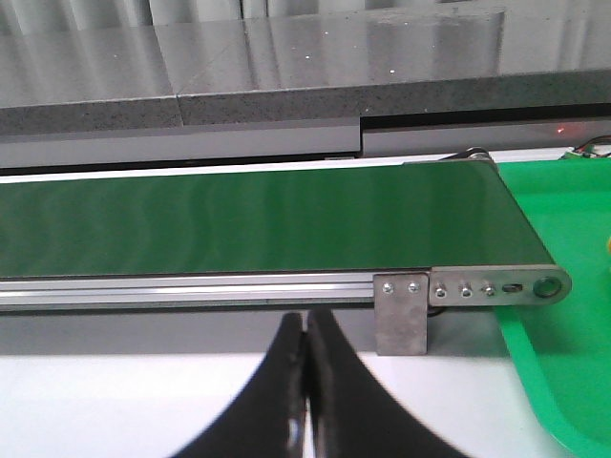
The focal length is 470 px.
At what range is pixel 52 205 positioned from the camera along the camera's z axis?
0.413m

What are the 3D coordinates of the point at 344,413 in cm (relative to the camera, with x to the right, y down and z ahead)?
(0.5, 3.0, 7.1)

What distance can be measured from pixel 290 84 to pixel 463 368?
0.395 m

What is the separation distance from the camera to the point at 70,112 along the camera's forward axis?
586 millimetres

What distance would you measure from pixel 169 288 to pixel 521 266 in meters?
0.227

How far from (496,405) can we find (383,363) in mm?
74

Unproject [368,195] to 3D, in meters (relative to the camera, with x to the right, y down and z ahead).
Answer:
(0.049, -0.020, 0.379)

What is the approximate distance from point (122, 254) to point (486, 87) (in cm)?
42.7

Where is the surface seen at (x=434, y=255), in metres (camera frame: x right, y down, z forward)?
(0.081, 0.023, 0.302)

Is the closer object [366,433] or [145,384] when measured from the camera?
[366,433]

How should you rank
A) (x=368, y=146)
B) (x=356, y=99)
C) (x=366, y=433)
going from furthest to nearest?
(x=368, y=146), (x=356, y=99), (x=366, y=433)

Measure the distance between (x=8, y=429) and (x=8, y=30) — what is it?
1.095 m

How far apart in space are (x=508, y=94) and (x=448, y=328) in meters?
0.321

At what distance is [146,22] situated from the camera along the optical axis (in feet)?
3.552

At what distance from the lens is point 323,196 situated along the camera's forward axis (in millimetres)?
384

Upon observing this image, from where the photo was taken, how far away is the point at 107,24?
1096 mm

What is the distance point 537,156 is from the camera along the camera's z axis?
55.7 cm

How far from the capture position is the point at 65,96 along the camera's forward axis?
608 millimetres

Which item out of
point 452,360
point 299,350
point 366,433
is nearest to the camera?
point 366,433

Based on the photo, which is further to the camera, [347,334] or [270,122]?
[270,122]

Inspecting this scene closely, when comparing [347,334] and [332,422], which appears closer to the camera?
[332,422]

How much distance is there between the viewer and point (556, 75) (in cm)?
52.2

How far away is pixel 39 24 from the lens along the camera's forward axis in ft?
3.605
